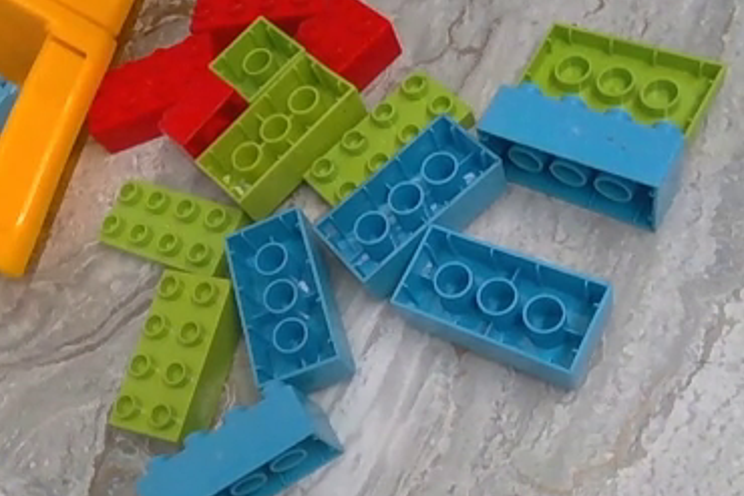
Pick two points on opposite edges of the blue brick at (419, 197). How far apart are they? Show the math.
Actual span: about 6.4 cm
Edge pixels: (345, 266), (479, 144)
Span in the image = sqrt((479 - 345)^2 + (266 - 144)^2) = 181 px
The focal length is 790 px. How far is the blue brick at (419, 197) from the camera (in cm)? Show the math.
Distance = focal length * actual span / span in the image = 790 * 6.4 / 181 = 27.9 cm
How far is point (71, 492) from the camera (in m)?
0.31
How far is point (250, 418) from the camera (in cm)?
25.8
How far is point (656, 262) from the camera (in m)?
0.26
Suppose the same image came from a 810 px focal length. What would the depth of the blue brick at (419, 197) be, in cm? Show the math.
Distance = focal length * actual span / span in the image = 810 * 6.4 / 181 = 28.6 cm
